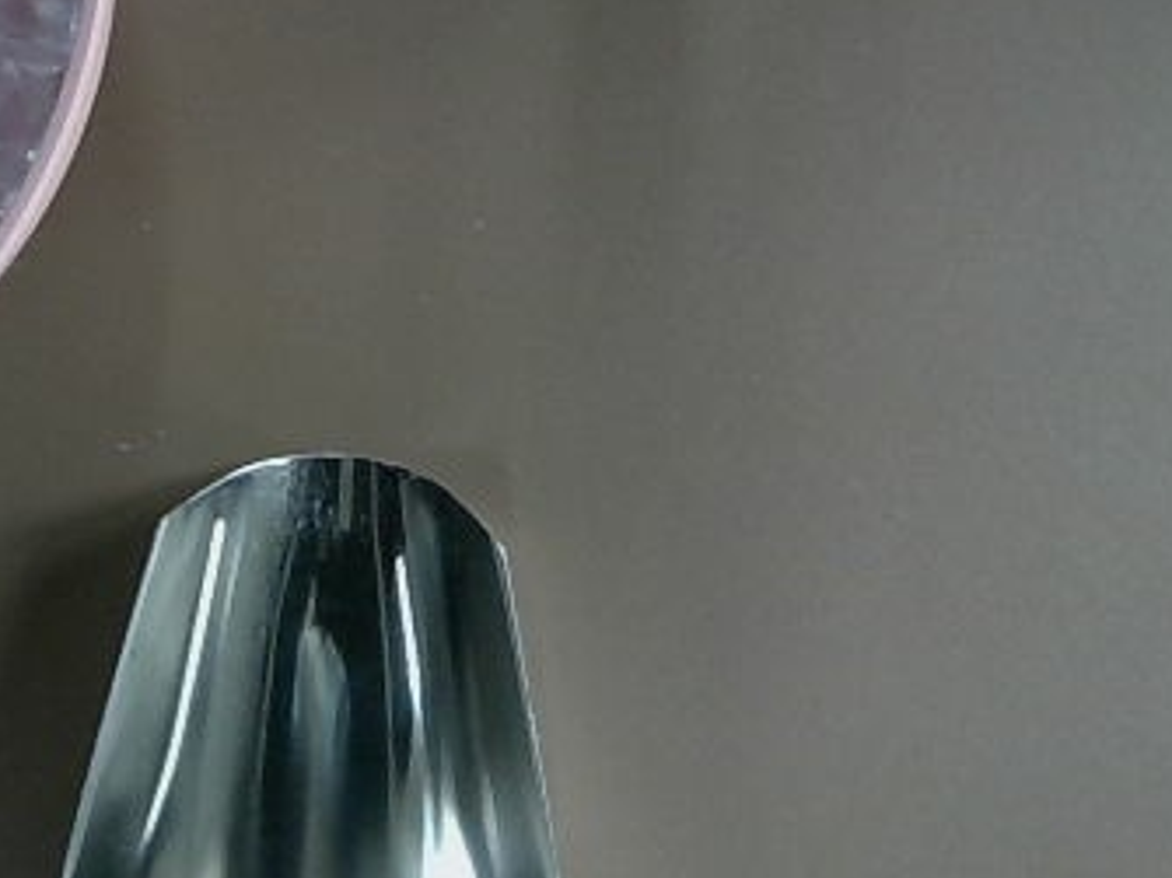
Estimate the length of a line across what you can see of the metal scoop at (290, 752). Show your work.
True span ≈ 8.6 cm
Opposite edges: (96, 752), (537, 752)
Span in the image = 537 − 96 = 441 px
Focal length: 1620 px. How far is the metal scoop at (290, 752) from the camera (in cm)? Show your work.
Depth = focal length × true span / span in the image = 1620 × 8.6 / 441 = 31.6 cm
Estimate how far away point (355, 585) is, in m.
0.326
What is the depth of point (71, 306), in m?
0.349
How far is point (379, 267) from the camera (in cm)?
34.6
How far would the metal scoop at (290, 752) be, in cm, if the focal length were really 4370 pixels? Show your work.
Depth = focal length × true span / span in the image = 4370 × 8.6 / 441 = 85.2 cm
